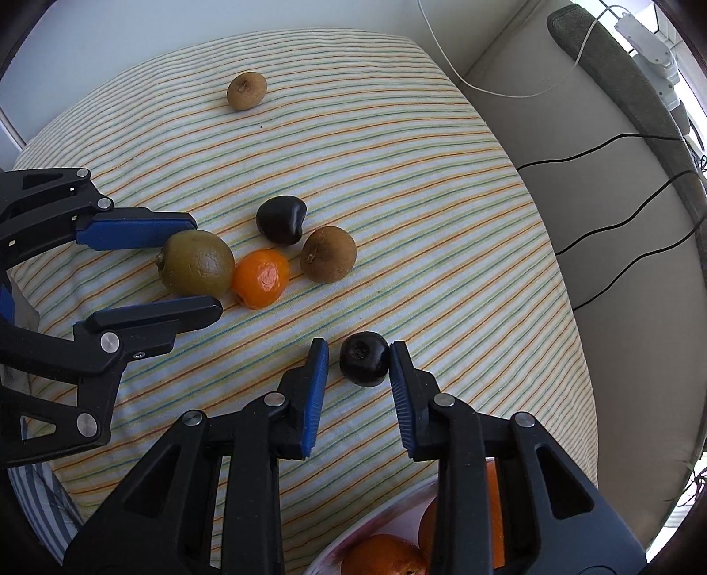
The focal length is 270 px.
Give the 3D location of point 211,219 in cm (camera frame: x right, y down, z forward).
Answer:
(-7.3, -3.1, 12.4)

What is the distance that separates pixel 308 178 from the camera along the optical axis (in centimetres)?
14.4

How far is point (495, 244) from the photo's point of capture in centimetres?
17.1

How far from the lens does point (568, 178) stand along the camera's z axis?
25.0 centimetres

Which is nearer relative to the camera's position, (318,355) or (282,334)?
(318,355)

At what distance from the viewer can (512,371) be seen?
0.156 m

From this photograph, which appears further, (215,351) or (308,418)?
(215,351)

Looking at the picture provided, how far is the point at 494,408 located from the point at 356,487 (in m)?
0.100

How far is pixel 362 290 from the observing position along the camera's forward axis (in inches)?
5.48

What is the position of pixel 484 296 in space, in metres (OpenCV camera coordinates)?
(0.084, 0.011, 0.160)

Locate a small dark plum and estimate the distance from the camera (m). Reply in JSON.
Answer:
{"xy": [365, 357], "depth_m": 0.112}

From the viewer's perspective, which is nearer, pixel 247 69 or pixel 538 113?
pixel 247 69

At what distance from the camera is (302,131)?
0.151 m

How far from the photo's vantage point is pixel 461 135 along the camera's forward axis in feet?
0.626

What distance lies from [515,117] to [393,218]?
0.305 m

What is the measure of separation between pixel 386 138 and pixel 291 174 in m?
0.072

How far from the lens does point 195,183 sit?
0.124m

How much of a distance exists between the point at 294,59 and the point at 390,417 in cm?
26.3
